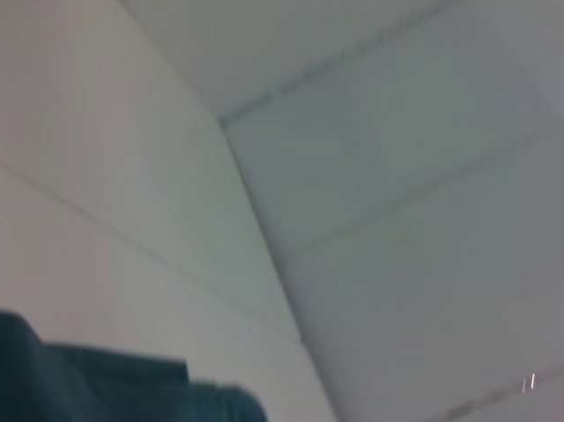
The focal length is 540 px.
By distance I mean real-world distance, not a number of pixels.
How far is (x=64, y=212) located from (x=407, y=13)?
0.902 m

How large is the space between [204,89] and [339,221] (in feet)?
1.351

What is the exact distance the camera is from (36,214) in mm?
403

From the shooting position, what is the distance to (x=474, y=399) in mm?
825

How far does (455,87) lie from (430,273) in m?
0.366

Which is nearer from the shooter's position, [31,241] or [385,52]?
[31,241]

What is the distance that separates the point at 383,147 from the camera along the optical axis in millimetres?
1043

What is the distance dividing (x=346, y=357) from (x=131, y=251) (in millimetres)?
523

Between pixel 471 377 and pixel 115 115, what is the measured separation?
25.16 inches

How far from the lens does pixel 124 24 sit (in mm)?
896

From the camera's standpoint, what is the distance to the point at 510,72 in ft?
3.302

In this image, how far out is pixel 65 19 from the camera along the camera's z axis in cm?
66.4

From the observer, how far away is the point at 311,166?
1.088m

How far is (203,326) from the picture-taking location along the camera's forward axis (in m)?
0.574

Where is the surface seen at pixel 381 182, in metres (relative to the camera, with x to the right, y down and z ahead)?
(0.186, -0.054, 1.016)

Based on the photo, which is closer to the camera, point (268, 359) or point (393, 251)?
point (268, 359)

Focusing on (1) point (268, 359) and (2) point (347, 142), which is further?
(2) point (347, 142)

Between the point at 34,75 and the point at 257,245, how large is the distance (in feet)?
1.748

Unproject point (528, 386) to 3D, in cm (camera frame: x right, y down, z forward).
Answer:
(36.0, 25.8, 80.3)

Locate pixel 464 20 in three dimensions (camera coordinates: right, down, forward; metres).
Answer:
(0.358, -0.375, 1.083)

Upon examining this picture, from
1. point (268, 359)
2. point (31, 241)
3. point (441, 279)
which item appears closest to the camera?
point (31, 241)

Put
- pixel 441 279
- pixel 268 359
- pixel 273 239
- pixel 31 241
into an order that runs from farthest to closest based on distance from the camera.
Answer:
pixel 273 239, pixel 441 279, pixel 268 359, pixel 31 241

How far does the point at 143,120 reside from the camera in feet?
2.433
